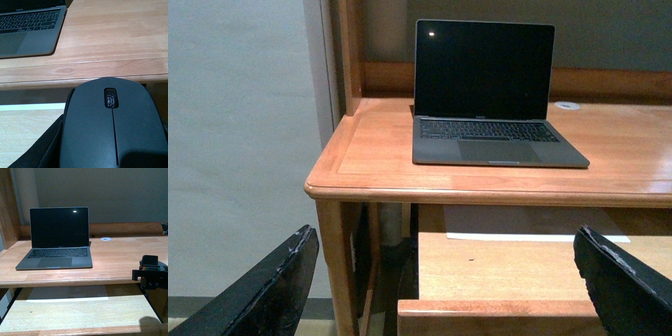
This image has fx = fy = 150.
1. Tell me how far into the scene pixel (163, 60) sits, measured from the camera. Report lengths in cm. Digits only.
26.7
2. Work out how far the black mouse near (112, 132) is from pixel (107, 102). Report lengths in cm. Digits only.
1.9
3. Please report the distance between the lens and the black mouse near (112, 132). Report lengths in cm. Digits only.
7.4
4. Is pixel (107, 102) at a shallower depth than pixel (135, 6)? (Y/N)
Y
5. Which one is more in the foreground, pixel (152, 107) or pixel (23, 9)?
pixel (152, 107)
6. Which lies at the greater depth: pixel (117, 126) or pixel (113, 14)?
pixel (113, 14)
